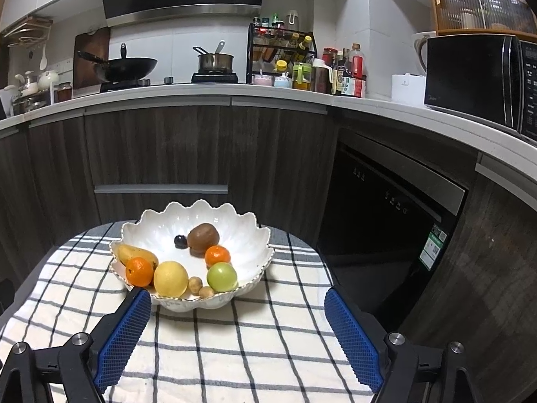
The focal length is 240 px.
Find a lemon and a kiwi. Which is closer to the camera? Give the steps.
Lemon: at (171, 278), depth ≈ 34.8 cm
Kiwi: at (203, 239), depth ≈ 45.1 cm
Depths: 34.8 < 45.1
Closer to the camera: lemon
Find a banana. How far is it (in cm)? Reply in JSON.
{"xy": [136, 254], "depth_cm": 38.8}
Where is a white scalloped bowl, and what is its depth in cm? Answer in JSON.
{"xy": [257, 241], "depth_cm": 45.2}
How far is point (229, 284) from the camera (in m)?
0.367
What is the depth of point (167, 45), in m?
1.091
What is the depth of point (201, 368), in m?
0.271
